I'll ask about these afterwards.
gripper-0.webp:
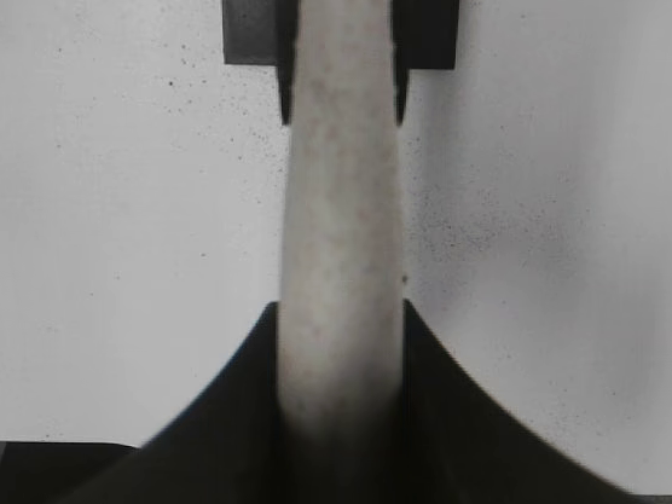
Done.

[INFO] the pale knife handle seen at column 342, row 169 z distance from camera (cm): 8.0
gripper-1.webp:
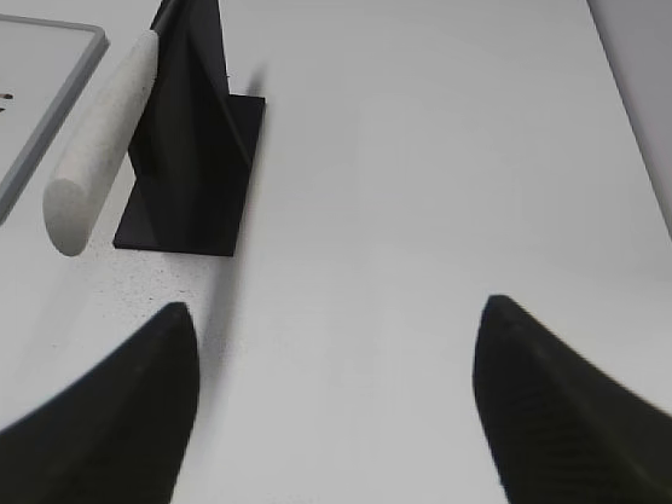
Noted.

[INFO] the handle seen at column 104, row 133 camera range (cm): 25.1
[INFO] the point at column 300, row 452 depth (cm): 32.7
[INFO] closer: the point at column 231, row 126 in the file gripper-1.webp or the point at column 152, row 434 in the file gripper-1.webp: point at column 152, row 434 in the file gripper-1.webp
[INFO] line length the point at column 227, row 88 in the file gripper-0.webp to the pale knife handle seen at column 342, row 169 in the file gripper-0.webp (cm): 14.2
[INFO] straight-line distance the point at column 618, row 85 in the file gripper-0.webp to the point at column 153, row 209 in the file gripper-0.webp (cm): 17.6
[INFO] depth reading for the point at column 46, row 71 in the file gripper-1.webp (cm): 48.4
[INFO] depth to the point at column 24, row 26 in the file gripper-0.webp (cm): 20.1
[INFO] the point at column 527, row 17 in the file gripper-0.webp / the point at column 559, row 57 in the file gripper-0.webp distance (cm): 1.8
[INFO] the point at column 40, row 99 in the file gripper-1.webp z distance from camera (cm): 46.5
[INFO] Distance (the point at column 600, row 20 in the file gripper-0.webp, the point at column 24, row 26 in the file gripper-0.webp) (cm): 19.6
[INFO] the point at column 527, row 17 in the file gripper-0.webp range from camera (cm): 19.8
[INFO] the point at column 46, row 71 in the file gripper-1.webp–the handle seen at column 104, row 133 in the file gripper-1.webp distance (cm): 28.7
